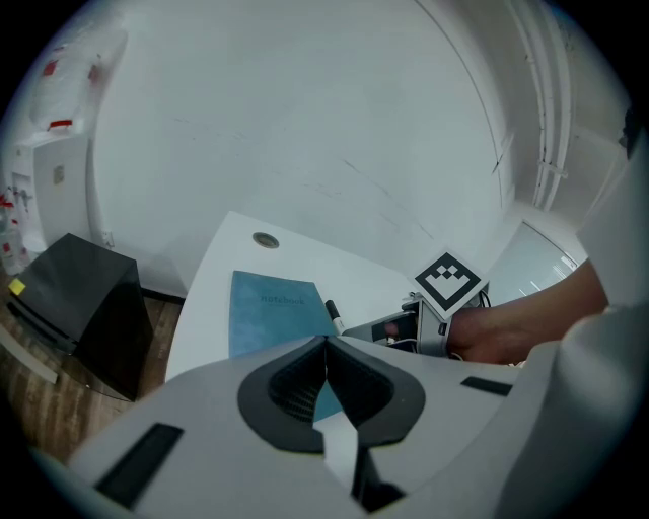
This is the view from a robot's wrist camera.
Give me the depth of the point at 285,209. It's about 0.630m away.
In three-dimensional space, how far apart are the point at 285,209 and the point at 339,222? It's about 0.273m.
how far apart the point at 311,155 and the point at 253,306 About 0.592m.
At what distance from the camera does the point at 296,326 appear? 0.195m or so.
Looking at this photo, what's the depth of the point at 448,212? Estimated at 0.985m.
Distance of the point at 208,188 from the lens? That's 0.471m.
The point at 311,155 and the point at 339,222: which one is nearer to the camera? The point at 311,155 is the nearer one.
